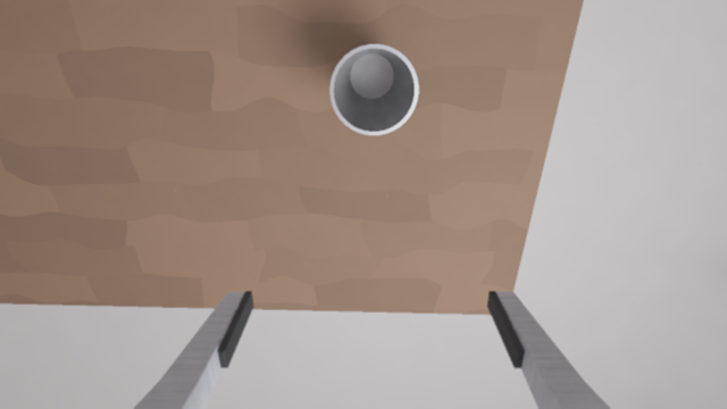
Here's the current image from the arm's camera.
(1) Give the up/down error between the gripper's forward axis and the cup @ (374, 89), measured in the wrist camera view. Answer in m. A rough figure will do.
Solution: 0.02 up
(2) Per the end effector's camera, does it need to go up or down to point at the point at (399, 44)?
Solution: up
(3) How far is the cup @ (374, 89) in front of your fingers, counting only the gripper's forward direction? Answer in m. A rough figure will do. Just the number.
Solution: 0.34
(4) What distance along the pointing axis separates the jaws from the point at (399, 44)? Answer in m. A rough figure will do. Just the number.
Solution: 0.34
(5) The gripper tips — how far from the point at (384, 236)? Answer in m. A rough figure will do. Just the number.
Solution: 0.38
(6) how far is the point at (399, 44) off the gripper centerline, left or right? Answer in m. A rough figure will do.
Solution: 0.03 to the right
(7) my fingertips and the point at (327, 123): how far apart? Answer in m. A rough figure will do. Just the number.
Solution: 0.34
